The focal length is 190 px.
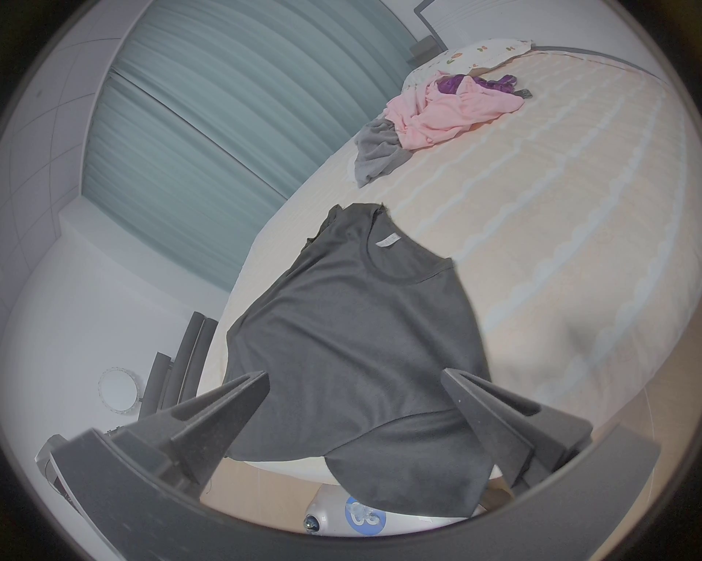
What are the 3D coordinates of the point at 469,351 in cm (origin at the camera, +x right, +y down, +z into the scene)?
(9.2, 5.5, 12.7)

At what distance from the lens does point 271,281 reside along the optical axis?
559 mm

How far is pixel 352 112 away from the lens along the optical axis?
1.142 m

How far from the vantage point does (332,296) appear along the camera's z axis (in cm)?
29.3

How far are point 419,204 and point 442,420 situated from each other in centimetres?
27.5

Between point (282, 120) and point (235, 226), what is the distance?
112.8 cm

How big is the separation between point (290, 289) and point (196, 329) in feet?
7.388

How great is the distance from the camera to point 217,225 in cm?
172.1

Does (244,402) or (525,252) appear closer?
(244,402)

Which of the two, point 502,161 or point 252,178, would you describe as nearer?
point 502,161

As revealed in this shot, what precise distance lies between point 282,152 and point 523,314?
1.742 metres

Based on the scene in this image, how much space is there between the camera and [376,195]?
1.240 ft

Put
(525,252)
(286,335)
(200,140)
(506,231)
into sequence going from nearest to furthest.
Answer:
(525,252)
(506,231)
(286,335)
(200,140)

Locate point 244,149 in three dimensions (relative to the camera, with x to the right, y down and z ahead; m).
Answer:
(-0.878, -1.080, 1.236)

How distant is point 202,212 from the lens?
1.586 m

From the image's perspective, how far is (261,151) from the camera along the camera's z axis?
127.9cm

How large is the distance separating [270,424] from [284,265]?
0.418 meters

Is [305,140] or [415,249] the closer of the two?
[415,249]

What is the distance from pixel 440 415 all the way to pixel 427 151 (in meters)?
0.446

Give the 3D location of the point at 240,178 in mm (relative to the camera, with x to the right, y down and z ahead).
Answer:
(-980, -904, 1412)

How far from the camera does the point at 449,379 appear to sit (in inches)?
3.25

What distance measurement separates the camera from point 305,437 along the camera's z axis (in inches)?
7.39

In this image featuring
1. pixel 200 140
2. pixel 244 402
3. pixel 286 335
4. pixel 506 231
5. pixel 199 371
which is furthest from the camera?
pixel 199 371
